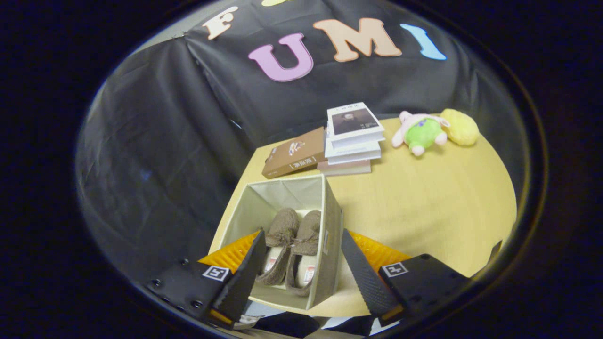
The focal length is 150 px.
How much further away from here is the surface at (x=215, y=138) than the surface at (x=387, y=78)?
A) 465 mm
B) 225 mm
C) 962 mm
D) 109 mm
B
What is the distance between the camera and the surface at (x=220, y=125)?
A) 361 mm
B) 174 mm
C) 751 mm
C
Compare the depth of the surface at (x=270, y=99) and the surface at (x=184, y=130). Which is farther?
A) the surface at (x=184, y=130)
B) the surface at (x=270, y=99)
B
How far into the scene is the surface at (x=412, y=97), counting from the camera?
A) 279 mm
B) 528 mm
B
Is the surface at (x=330, y=113) less than 1200 mm away from where the picture was taken?
A) No
B) Yes
B
What's the length of the vector from the surface at (x=330, y=113) to the surface at (x=215, y=138)?
A) 304 mm
B) 618 mm
B
